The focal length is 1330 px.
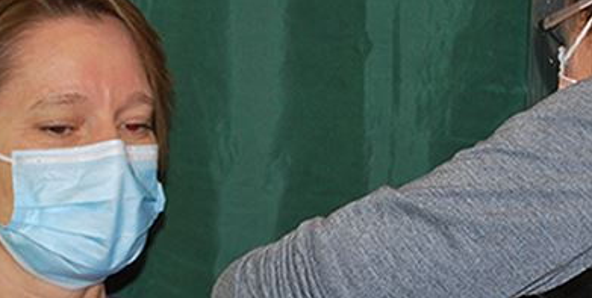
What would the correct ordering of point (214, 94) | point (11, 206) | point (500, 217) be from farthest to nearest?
point (214, 94) > point (11, 206) > point (500, 217)

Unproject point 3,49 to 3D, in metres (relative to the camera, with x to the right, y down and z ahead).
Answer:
(-0.32, -0.11, 1.49)

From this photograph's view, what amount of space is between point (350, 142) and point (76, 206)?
505mm

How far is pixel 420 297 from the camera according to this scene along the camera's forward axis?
3.58 ft

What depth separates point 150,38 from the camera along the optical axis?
1598 mm

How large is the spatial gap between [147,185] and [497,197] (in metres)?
0.56

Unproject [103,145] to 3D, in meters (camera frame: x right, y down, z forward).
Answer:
(-0.21, 0.00, 1.47)

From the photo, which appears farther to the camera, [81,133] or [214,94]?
[214,94]

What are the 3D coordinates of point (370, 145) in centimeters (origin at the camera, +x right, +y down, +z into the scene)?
(10, 0, 186)

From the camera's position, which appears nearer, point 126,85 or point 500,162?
point 500,162

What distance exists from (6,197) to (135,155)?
0.15 metres

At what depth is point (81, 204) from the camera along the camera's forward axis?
4.79ft

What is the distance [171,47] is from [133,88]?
210mm

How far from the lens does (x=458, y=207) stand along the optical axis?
1077 mm

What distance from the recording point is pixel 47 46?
150 centimetres

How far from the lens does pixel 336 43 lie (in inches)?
71.8

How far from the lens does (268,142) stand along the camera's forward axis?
1.79 metres

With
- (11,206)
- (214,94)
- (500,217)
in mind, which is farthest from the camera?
(214,94)

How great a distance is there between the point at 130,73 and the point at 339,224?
1.61ft

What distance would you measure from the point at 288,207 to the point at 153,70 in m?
0.32

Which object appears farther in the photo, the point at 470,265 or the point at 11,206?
the point at 11,206

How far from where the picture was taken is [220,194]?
178 centimetres

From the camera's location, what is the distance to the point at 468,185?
1.08 meters
